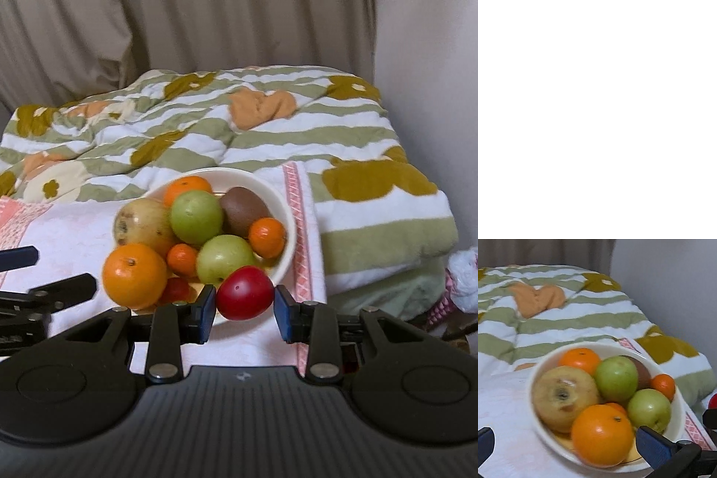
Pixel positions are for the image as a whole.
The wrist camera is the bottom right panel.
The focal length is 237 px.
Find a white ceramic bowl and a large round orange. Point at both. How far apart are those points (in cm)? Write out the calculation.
White ceramic bowl: pixel (679, 424), depth ≈ 25.3 cm
Large round orange: pixel (602, 434), depth ≈ 19.0 cm
Gap in the image plane ≈ 10.5 cm
Depth gap = 25.3 − 19.0 = 6.3 cm
Distance = √(gap in the image plane² + depth gap²) = √(10.5² + 6.3²) = 12.2 cm
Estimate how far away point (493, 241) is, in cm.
109.8
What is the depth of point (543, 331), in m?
0.740
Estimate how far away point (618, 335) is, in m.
0.732
